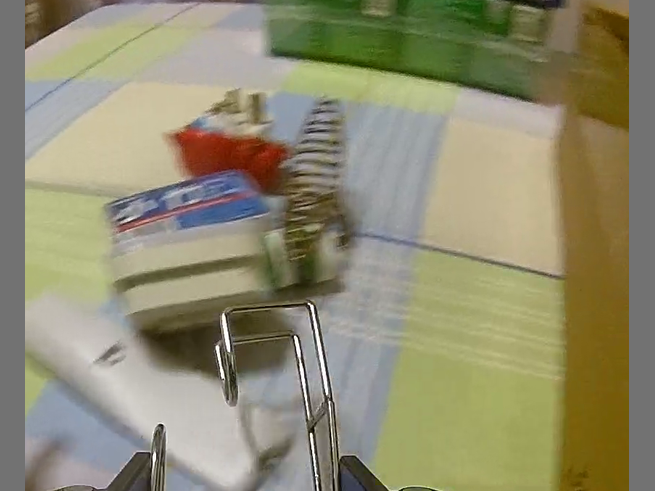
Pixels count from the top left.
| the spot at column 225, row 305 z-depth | 0.24m. |
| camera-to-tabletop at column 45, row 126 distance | 0.41m. |
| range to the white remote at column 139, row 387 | 0.20m. |
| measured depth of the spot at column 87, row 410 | 0.20m. |
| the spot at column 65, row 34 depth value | 0.62m. |
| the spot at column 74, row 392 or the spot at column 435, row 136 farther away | The spot at column 435, row 136. |
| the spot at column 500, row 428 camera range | 0.21m. |
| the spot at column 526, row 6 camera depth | 0.42m. |
